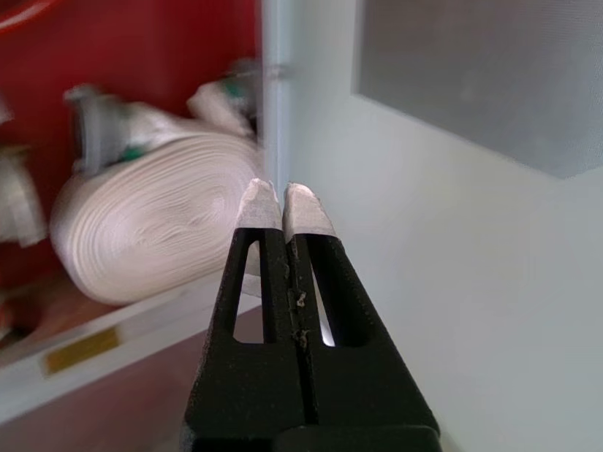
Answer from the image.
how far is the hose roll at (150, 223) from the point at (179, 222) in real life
4.0 centimetres
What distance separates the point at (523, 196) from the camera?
38.3 centimetres
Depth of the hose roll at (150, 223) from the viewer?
57.1 centimetres
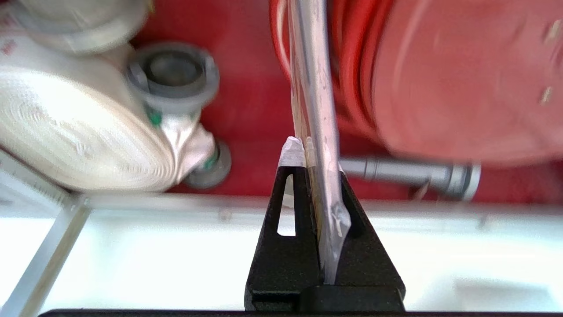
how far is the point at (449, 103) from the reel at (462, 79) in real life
3.1 centimetres
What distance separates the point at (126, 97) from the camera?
33.3 centimetres
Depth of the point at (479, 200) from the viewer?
54.9 centimetres
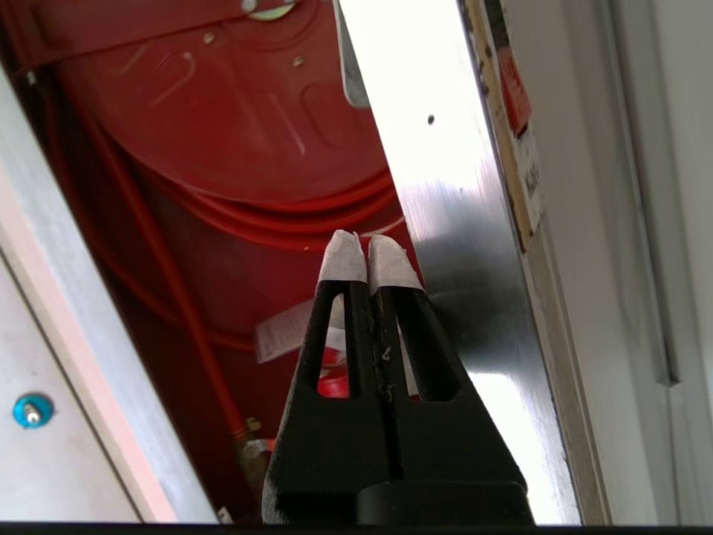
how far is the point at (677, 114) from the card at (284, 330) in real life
49.1 centimetres
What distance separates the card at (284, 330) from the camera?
58.1 centimetres
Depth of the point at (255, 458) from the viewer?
57.9 centimetres
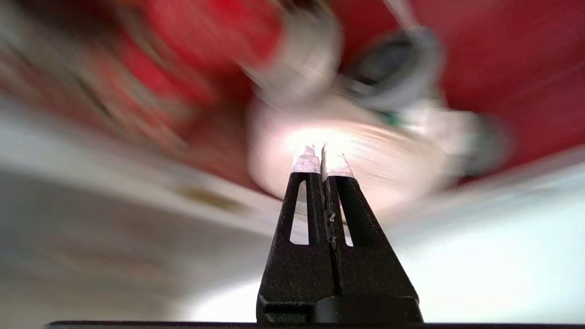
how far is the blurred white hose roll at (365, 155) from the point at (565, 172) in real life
22.7 centimetres
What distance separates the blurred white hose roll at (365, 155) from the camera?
37.9 centimetres
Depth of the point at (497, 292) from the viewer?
36.1 centimetres
